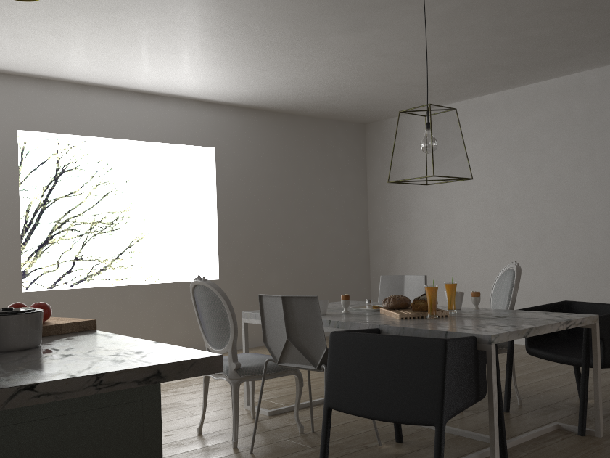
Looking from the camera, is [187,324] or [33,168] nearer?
[33,168]

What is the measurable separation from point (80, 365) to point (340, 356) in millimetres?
1515

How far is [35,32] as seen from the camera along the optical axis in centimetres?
417

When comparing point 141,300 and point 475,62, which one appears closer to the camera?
point 475,62

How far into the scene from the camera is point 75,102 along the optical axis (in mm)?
5395

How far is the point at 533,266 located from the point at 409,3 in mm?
2946

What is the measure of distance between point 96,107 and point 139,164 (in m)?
0.80

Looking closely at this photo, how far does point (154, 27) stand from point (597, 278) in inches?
156

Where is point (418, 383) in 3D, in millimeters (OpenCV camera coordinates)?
(427, 583, 2402)

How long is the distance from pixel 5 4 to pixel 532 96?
4262 millimetres

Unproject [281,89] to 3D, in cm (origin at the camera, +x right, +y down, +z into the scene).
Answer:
(-21, -124, 576)

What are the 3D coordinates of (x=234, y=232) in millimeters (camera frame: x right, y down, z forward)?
(-682, 36, 6291)

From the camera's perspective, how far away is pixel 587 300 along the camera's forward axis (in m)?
5.36

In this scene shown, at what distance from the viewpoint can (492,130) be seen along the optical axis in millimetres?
6098

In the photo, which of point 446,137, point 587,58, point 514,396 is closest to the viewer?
point 446,137

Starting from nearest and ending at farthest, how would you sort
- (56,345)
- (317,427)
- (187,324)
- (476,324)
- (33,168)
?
(56,345) → (476,324) → (317,427) → (33,168) → (187,324)

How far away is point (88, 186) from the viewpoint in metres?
5.84

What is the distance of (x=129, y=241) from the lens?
6056 mm

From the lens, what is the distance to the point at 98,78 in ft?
17.3

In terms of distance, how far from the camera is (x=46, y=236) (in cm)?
560

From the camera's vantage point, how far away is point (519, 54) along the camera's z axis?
487 cm

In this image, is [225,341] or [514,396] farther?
[514,396]

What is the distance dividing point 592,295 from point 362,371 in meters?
3.50
